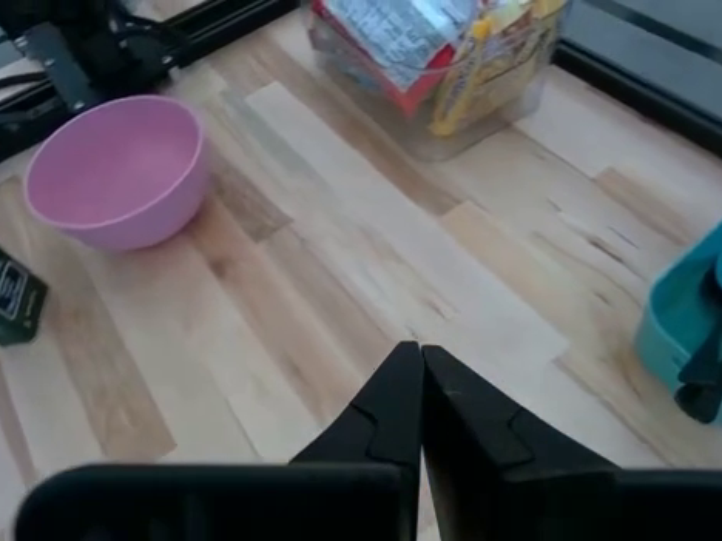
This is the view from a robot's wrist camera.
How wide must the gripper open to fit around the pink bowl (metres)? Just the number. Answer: 0.148
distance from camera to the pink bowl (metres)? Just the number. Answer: 0.466
